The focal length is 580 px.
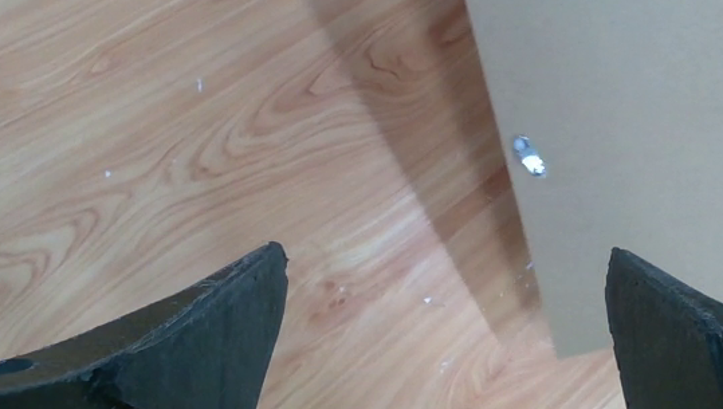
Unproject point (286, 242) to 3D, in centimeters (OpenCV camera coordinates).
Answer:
(-4.0, 2.1, 33.1)

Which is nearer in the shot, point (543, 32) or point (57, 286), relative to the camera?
point (543, 32)

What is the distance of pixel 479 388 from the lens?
0.350 meters

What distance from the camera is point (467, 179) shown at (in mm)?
349

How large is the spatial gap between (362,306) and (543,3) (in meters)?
0.192

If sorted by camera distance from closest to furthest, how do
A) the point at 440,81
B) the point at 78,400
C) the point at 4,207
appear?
the point at 78,400 → the point at 4,207 → the point at 440,81

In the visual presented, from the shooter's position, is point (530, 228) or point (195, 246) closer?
point (530, 228)

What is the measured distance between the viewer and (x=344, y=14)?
0.337 metres

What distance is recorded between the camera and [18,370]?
3.13 inches

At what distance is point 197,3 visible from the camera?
324 mm

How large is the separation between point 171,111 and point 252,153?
0.152 feet

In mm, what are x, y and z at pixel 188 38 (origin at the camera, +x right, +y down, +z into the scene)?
(-91, -89, 323)

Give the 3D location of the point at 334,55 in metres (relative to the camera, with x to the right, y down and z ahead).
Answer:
(-0.014, -0.085, 0.336)

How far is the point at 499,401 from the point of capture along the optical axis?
0.352 meters

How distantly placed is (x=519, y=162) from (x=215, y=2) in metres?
0.186

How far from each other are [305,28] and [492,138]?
5.06 inches

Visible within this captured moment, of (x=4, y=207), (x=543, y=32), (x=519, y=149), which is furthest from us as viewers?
(x=4, y=207)

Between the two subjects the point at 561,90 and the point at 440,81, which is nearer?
the point at 561,90

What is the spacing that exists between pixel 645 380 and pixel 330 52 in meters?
0.266

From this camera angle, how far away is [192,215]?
323mm

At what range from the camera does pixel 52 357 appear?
85 mm

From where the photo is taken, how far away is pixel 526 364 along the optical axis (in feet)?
1.163

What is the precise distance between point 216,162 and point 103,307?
0.091m
